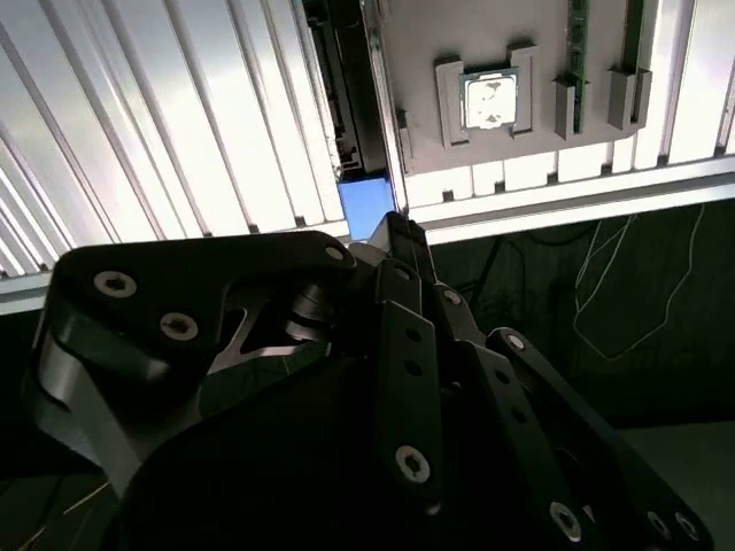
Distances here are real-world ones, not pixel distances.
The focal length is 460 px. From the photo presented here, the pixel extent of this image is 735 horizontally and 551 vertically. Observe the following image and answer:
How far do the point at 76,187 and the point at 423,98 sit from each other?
279 millimetres

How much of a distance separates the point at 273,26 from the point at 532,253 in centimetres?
119.8

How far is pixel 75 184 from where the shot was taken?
357 mm

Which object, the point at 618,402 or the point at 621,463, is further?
the point at 618,402

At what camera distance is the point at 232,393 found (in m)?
1.681

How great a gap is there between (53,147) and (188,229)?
0.113m

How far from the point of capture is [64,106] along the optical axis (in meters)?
0.324

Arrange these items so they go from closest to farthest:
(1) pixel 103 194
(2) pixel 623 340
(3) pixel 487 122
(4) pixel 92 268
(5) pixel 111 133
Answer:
(4) pixel 92 268
(3) pixel 487 122
(5) pixel 111 133
(1) pixel 103 194
(2) pixel 623 340

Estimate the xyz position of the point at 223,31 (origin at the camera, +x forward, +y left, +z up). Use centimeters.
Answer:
(29.7, 9.4, 15.9)

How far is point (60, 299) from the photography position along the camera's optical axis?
0.069 metres

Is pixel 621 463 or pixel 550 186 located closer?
pixel 621 463

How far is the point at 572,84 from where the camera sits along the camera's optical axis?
286 millimetres

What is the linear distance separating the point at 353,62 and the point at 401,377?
0.411 feet

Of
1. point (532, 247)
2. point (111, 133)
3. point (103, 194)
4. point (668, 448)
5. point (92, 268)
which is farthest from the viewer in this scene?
point (668, 448)

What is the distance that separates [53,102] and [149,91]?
0.073 m

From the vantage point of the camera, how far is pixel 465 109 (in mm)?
300

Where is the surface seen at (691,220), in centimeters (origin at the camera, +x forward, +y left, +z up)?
(130.3, -94.5, 15.2)

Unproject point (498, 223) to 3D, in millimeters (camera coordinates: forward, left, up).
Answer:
(367, -107, 40)

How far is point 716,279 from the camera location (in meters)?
1.411

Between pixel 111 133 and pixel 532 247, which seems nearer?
pixel 111 133

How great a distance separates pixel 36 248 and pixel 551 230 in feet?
4.074

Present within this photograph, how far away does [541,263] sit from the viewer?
137.3 centimetres

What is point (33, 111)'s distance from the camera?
12.88 inches
